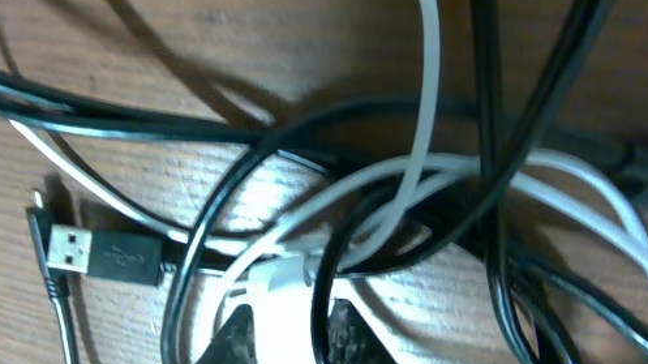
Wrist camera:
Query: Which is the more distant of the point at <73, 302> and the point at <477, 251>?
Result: the point at <73, 302>
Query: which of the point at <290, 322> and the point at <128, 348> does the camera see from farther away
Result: the point at <128, 348>
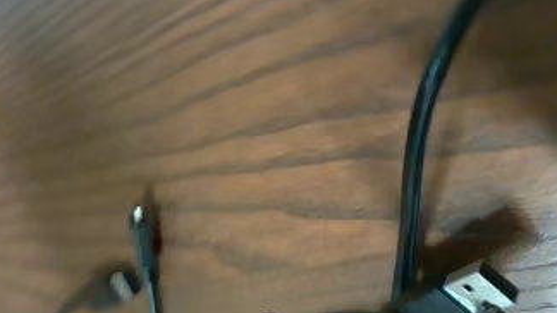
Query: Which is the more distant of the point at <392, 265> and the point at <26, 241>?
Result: the point at <26, 241>
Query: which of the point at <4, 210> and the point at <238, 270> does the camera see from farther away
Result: the point at <4, 210>
